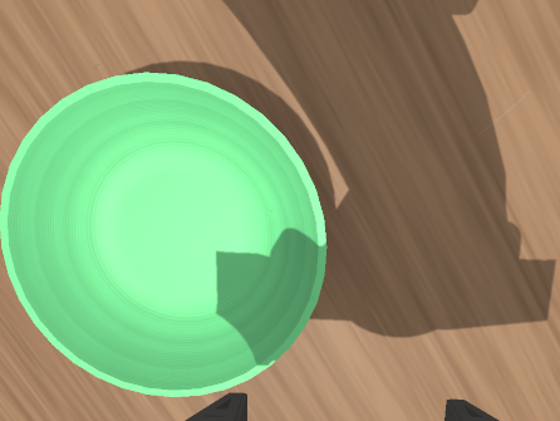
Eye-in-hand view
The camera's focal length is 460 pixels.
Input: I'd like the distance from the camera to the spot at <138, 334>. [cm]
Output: about 20 cm
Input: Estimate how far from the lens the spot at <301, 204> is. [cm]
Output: about 17 cm
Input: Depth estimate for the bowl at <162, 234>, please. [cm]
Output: about 20 cm
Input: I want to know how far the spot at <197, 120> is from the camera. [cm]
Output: about 18 cm
